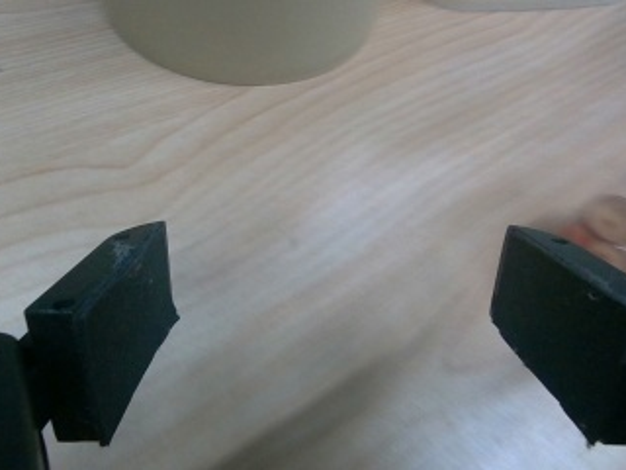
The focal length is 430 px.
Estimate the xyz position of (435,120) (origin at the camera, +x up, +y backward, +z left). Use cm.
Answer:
(5.0, -18.9, -5.3)

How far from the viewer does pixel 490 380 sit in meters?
0.133

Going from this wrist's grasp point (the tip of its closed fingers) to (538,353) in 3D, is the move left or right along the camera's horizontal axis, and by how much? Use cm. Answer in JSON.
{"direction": "right", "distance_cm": 4.1}

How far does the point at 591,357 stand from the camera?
75 millimetres

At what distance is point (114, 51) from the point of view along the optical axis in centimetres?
18.2

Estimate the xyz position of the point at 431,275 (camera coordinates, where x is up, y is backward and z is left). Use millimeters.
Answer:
(-14, -149, -41)

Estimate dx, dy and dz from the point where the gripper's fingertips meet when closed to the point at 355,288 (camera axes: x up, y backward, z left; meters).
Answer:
(-0.010, -0.029, -0.010)

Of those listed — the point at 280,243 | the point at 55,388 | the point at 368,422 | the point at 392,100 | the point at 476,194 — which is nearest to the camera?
the point at 55,388

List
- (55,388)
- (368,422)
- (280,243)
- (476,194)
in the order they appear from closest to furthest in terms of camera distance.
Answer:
(55,388) → (368,422) → (280,243) → (476,194)

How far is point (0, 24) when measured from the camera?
0.181 m

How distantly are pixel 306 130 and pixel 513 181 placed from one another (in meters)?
0.087

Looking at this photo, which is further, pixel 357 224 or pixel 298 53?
pixel 298 53

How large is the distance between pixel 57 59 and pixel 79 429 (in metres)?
0.168

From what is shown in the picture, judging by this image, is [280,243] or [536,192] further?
[536,192]

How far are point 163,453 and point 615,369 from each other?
4.09 inches

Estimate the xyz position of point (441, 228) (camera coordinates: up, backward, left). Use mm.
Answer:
(3, -160, -47)

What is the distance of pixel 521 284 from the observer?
91mm

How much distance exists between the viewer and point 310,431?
0.388 ft

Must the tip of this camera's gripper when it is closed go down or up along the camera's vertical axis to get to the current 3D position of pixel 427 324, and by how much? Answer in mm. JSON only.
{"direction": "down", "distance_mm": 21}

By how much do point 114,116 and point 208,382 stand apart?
111 mm

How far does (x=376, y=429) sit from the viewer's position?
12.1cm

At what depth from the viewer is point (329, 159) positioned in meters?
0.169

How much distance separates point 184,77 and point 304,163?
0.067 meters

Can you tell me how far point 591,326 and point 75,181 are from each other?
155 mm

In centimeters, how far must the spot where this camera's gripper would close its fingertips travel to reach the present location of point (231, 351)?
4.2

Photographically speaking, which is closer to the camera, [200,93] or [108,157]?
[108,157]

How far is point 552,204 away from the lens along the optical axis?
0.568 ft
